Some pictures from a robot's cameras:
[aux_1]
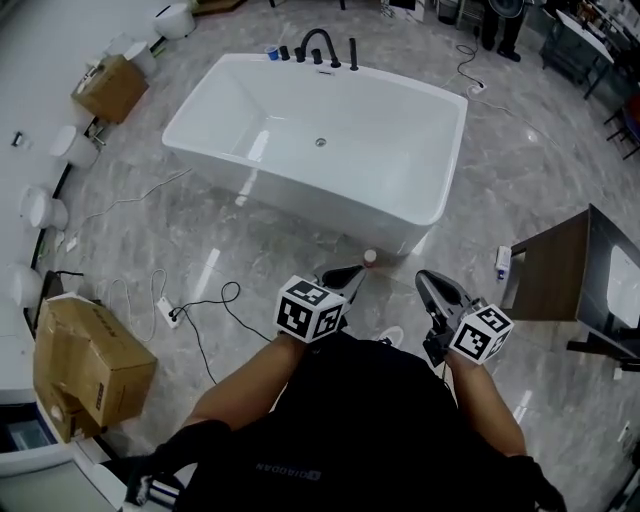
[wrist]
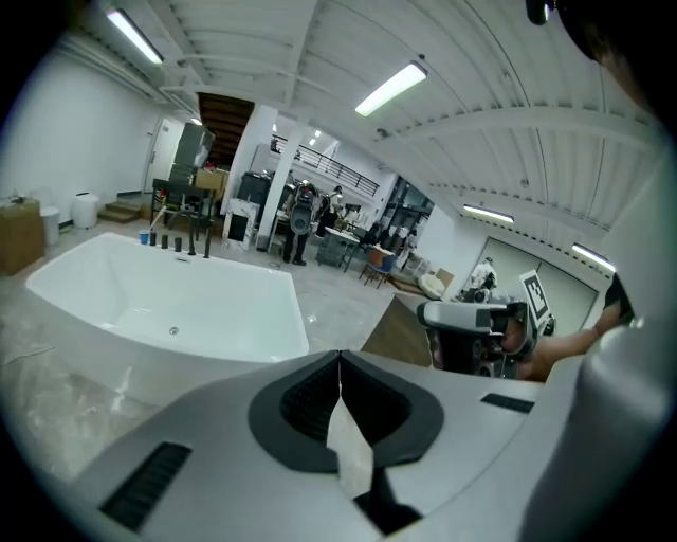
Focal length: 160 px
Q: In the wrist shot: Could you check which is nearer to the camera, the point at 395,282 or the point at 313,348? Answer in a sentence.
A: The point at 313,348 is closer to the camera.
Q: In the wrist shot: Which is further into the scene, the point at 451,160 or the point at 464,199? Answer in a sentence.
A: The farther one is the point at 464,199.
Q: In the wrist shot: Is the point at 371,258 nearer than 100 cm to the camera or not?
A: No
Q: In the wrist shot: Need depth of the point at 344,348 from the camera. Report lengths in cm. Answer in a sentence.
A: Its depth is about 144 cm.
